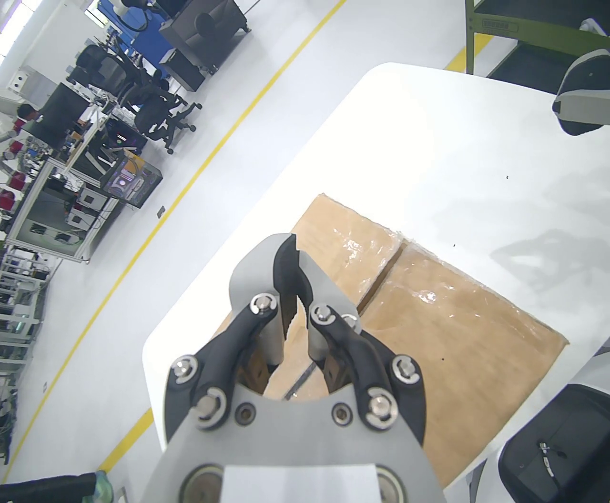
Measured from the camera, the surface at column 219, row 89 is 256 cm away.
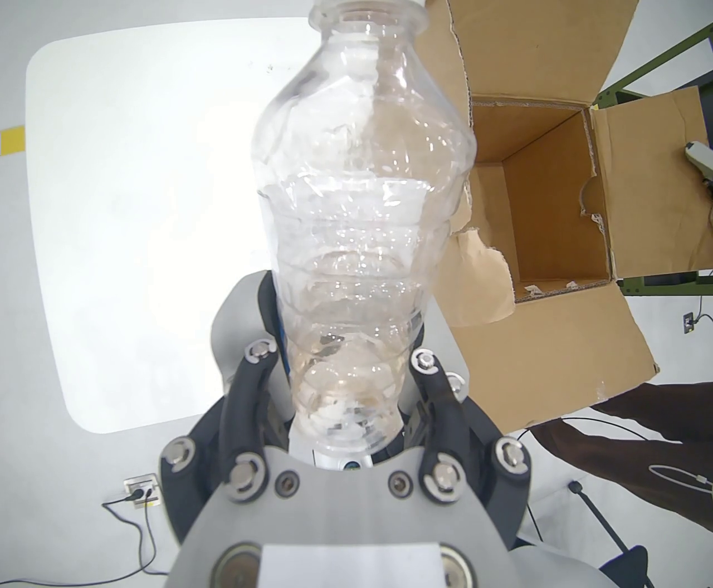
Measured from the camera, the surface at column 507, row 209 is 44 cm away.
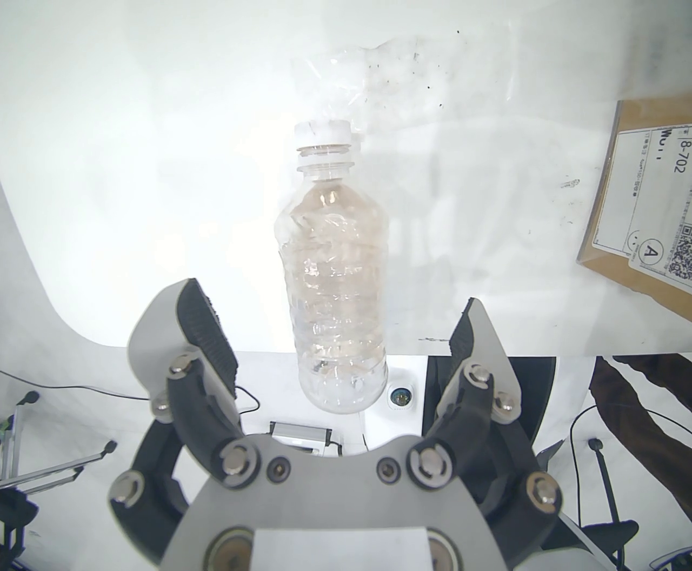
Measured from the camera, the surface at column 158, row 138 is 17 cm away.
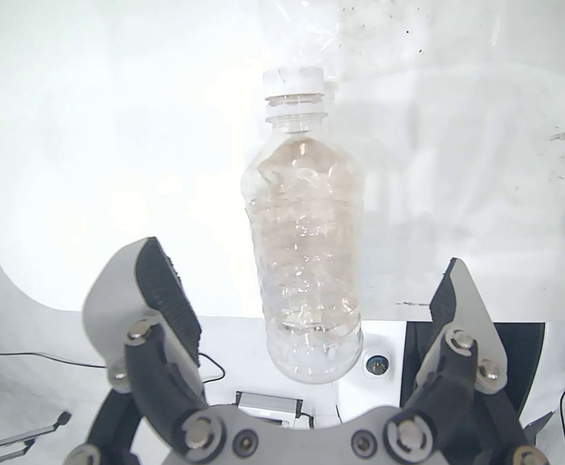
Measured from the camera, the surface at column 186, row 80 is 18 cm away.
